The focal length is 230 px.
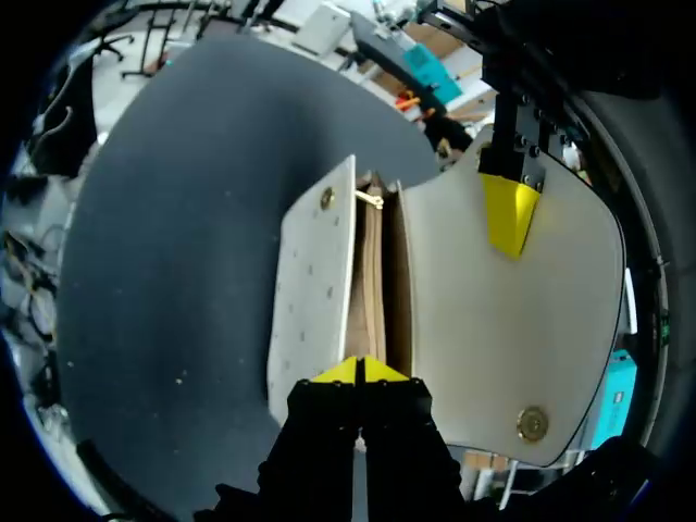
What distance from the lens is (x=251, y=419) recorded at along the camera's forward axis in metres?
0.168

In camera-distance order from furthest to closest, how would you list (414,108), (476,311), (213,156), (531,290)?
1. (414,108)
2. (213,156)
3. (476,311)
4. (531,290)

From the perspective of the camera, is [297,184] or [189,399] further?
[297,184]

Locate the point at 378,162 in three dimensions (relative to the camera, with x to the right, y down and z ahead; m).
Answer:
(0.036, -0.204, 0.402)

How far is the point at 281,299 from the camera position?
19.2 centimetres

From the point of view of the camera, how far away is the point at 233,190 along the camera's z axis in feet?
0.691

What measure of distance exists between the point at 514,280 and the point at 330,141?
13.16 inches

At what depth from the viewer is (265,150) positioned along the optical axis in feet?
0.809

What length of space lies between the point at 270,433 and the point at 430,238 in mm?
232

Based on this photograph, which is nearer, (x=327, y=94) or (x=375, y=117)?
(x=327, y=94)

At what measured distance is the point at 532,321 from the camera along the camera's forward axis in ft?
0.295

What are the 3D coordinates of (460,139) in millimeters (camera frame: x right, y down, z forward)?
(794, -1031, 1484)

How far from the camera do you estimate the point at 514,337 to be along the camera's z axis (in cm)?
9.7

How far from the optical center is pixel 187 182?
0.176m

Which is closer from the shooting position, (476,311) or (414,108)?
(476,311)

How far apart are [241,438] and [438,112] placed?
5.123 ft

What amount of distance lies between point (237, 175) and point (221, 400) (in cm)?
23.2

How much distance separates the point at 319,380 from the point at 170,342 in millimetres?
158

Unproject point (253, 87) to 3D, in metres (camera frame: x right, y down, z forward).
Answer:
(-0.166, -0.287, 0.248)

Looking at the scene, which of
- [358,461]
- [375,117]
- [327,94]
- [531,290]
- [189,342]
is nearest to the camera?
[531,290]

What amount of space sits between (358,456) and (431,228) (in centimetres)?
28.4

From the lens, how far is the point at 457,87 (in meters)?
0.932

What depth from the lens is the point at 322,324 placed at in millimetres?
130
